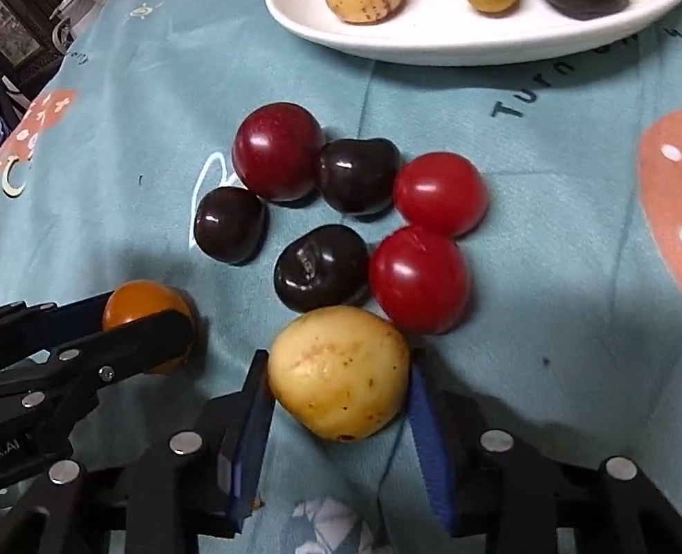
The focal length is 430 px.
I'd like the distance from the camera to point (591, 442). [inches] Just the number.
3.9
Can you tell how far point (612, 23) is from the camera? [inches] Just the number.
4.3
Depth to point (64, 324), please. [inches] Just the number.
6.0
point (206, 145) or point (90, 37) nearer to camera
point (206, 145)
How far away from the viewer does point (420, 52) sit? [inches] Just the number.
5.6
How far apart are point (206, 145) and point (64, 324) in real space, point to point? [inches] Just the number.
4.7
